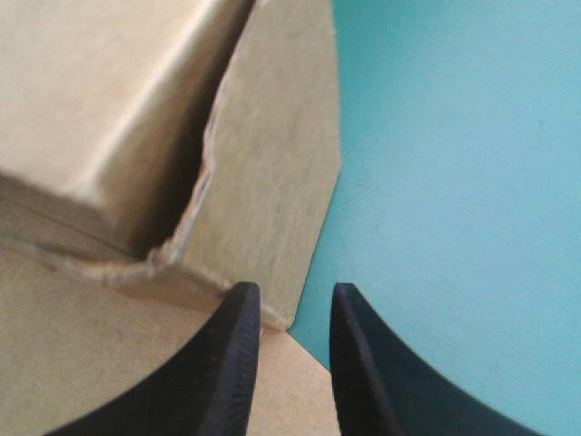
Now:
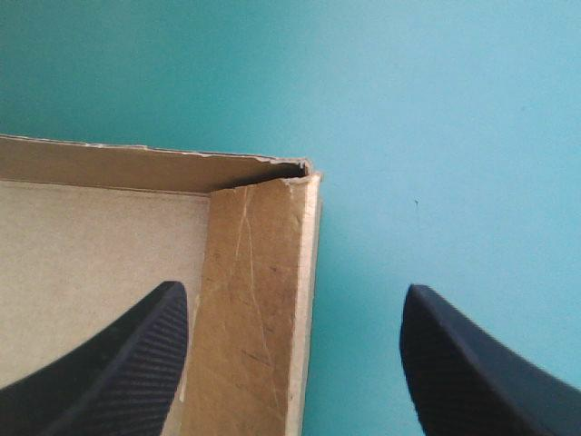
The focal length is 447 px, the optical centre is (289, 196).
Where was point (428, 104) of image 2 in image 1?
[561, 40]
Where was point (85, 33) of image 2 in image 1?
out of view
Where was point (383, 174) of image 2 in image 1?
[502, 91]
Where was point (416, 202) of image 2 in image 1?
[530, 122]
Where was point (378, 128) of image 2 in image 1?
[506, 50]
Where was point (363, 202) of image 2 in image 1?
[476, 111]
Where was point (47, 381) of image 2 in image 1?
on the gripper
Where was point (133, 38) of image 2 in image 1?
out of view
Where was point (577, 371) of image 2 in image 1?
out of view
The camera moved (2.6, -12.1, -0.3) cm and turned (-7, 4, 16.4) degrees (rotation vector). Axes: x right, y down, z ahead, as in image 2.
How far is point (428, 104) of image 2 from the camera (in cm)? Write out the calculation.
Match in image 1: (561, 40)
Lens distortion: small
Without the rotation = (561, 40) rotated by (7, -4, -16.4) degrees = (472, -86)
Disparity in y = -86 - 104 = -190 px
Pixels from centre = -86 - 196 = -282 px
Depth = (focal length × move down - pixels from centre × move ahead) / disparity = (447 × (-12.1) - (-282) × (-0.3)) / (-190) = (-5408.7 - 84.6) / (-190) = -5493.3 / (-190) = 28.9 cm
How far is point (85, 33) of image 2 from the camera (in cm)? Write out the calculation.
Match in image 1: out of view, so can't triangulate
Depth ≈ 32.1 cm
